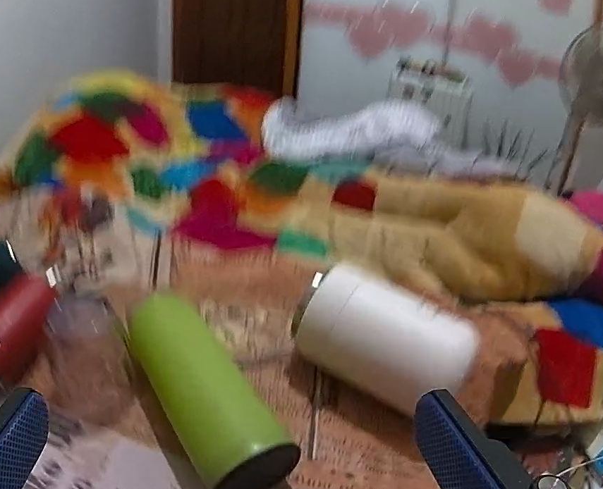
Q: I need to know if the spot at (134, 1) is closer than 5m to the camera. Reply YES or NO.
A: YES
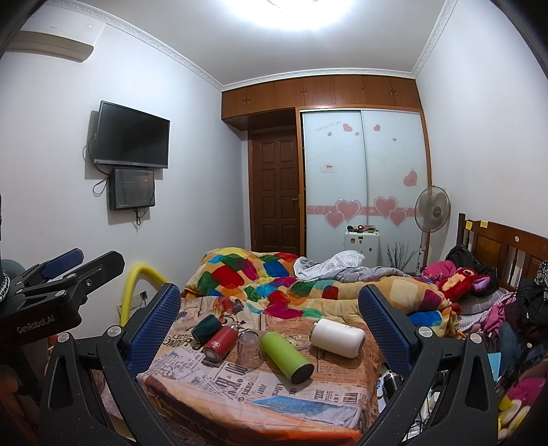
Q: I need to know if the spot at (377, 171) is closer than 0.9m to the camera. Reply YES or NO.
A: NO
